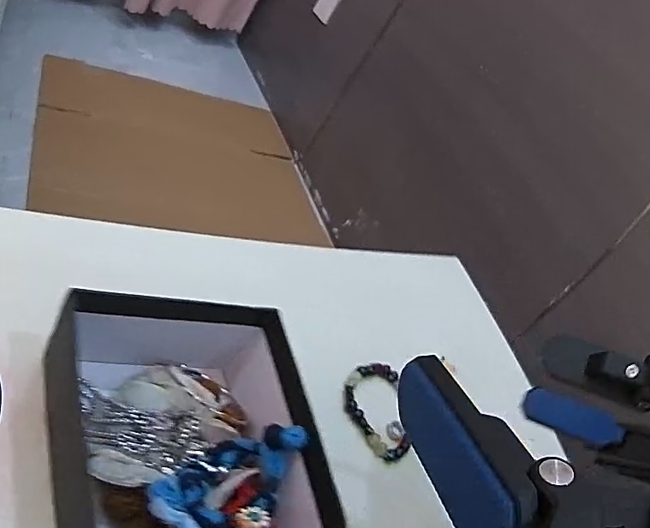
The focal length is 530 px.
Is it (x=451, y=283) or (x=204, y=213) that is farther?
(x=204, y=213)

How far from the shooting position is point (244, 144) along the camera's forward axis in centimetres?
131.1

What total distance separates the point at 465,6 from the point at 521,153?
338 millimetres

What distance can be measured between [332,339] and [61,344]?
0.19 metres

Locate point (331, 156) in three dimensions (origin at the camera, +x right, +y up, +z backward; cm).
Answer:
(2.0, 25.7, -126.1)

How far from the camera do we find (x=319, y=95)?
51.96 inches

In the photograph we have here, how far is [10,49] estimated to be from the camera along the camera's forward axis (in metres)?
1.05

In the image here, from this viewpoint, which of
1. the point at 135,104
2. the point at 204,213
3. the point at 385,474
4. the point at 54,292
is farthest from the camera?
the point at 135,104

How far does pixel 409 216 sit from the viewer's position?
1.04m

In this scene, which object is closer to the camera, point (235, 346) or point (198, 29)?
point (235, 346)

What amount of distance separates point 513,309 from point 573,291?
115 mm

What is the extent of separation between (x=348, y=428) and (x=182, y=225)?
75.5cm

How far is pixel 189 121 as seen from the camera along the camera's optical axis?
1245 mm

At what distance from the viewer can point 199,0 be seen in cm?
150.6

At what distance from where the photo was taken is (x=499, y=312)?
2.822 feet

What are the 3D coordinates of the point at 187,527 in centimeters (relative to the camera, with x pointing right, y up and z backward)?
(-4.5, -9.7, -17.1)

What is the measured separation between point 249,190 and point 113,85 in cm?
44.0

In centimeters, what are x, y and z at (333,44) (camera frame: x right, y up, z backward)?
(4.0, 56.2, -128.8)

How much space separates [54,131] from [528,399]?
1017 millimetres

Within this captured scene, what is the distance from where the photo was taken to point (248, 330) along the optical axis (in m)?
0.25

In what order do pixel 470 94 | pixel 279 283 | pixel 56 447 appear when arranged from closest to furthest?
1. pixel 56 447
2. pixel 279 283
3. pixel 470 94

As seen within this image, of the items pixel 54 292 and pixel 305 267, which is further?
pixel 305 267

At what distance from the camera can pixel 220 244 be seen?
35.0cm
